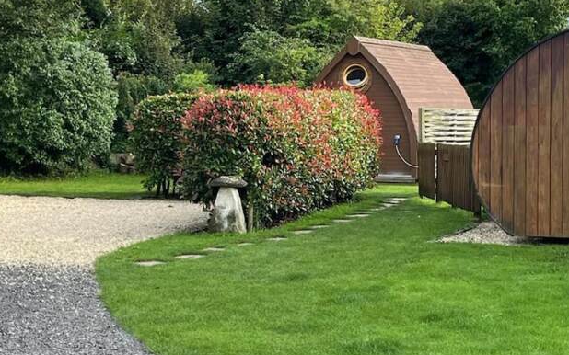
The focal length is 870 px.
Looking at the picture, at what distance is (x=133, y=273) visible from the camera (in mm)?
8685

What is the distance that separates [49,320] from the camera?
6651 mm

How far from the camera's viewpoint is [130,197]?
18.0 meters

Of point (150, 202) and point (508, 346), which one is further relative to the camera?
point (150, 202)

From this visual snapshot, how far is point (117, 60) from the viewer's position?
28.0 meters

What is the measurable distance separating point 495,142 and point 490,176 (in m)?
0.42

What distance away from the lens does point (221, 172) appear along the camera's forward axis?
38.8 feet

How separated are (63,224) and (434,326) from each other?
8.27 m

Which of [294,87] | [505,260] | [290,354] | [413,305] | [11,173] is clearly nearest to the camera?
[290,354]

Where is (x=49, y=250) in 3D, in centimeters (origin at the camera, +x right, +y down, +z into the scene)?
(-281, 88, 1046)

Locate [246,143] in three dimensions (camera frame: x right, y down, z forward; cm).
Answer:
(-52, -47, 1184)

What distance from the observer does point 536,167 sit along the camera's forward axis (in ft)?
33.7

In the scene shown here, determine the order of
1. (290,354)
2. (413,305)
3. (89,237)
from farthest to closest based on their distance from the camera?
(89,237) > (413,305) > (290,354)

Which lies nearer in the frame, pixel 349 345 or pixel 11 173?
pixel 349 345

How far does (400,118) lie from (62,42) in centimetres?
919

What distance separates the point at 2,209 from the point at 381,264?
9177mm

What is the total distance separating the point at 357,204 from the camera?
619 inches

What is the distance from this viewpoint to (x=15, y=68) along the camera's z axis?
72.8 ft

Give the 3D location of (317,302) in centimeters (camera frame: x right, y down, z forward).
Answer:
(27, 101, 709)

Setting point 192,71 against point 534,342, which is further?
point 192,71

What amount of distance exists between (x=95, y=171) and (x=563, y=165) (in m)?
17.4

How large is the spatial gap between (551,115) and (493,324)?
469 cm

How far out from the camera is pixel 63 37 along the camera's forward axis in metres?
23.2
